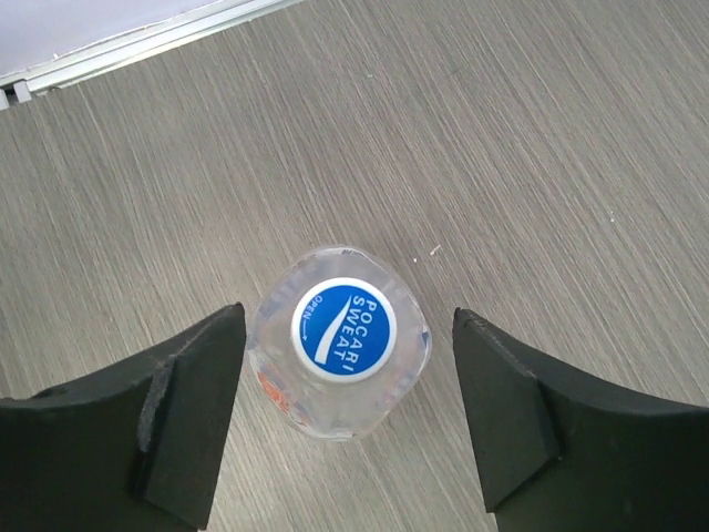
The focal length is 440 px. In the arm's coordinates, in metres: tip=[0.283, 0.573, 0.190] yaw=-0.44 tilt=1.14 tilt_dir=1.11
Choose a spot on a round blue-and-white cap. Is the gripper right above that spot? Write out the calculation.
Round blue-and-white cap: at (343, 326)
Where the gripper would land: (348, 317)
Gap right in the image ≈ -0.002 m
Gap up in the image ≈ -0.007 m
Image right, in the arm's axes = (cos(yaw), sin(yaw)) = (cos(-0.44), sin(-0.44)) = (0.905, -0.426)
Image up, in the arm's axes = (-sin(yaw), cos(yaw)) = (0.426, 0.905)
Move = gap right × image right + gap up × image up = -0.002 × (0.905, -0.426) + (-0.007) × (0.426, 0.905) = (-0.005, -0.005) m
Goal = tip + move = (0.283, 0.573) + (-0.005, -0.005) = (0.278, 0.568) m
Distance to move = √((-0.005)² + (-0.005)²) = 0.007 m
Lined up (within 0.02 m)? 0.007 < 0.02, so yes
